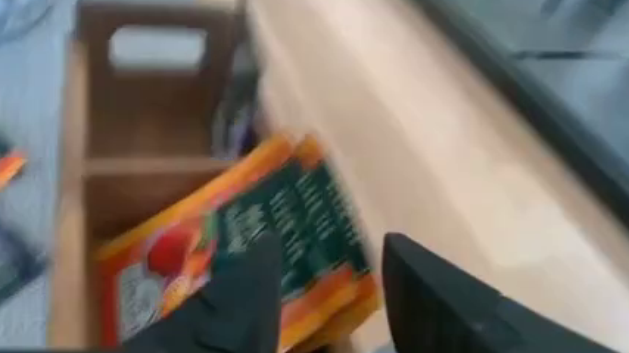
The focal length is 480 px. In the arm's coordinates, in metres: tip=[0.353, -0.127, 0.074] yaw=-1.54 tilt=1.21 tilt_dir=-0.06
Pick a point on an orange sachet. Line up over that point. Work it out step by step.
Orange sachet: pixel (311, 222)
Spot straight below the gripper: (299, 325)
Offset right in the image ≈ 0.002 m
Offset up in the image ≈ 0.027 m
Image right, in the arm's axes = (cos(yaw), sin(yaw)) = (cos(-1.54), sin(-1.54)) = (0.031, -1.000)
Image up, in the arm's axes = (-sin(yaw), cos(yaw)) = (1.000, 0.031)
Move = offset right × image right + offset up × image up = 0.002 × (0.031, -1.000) + 0.027 × (1.000, 0.031) = (0.027, -0.001) m
New position = tip + move = (0.353, -0.127) + (0.027, -0.001) = (0.380, -0.128) m
Length of the move = √(0.027² + (-0.001)²) = 0.027 m
Lined up before the move (within 0.02 m)? 0.027 ≥ 0.02, so no
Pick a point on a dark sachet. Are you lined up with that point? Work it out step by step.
Dark sachet: pixel (239, 86)
Spot straight below the gripper: (299, 325)
Offset right in the image ≈ -0.023 m
Offset up in the image ≈ 0.103 m
Image right, in the arm's axes = (cos(yaw), sin(yaw)) = (cos(-1.54), sin(-1.54)) = (0.031, -1.000)
Image up, in the arm's axes = (-sin(yaw), cos(yaw)) = (1.000, 0.031)
Move = offset right × image right + offset up × image up = -0.023 × (0.031, -1.000) + 0.103 × (1.000, 0.031) = (0.102, 0.026) m
New position = tip + move = (0.353, -0.127) + (0.102, 0.026) = (0.455, -0.101) m
Length of the move = √(0.102² + 0.026²) = 0.105 m
Lined up (within 0.02 m)? 0.105 ≥ 0.02, so no
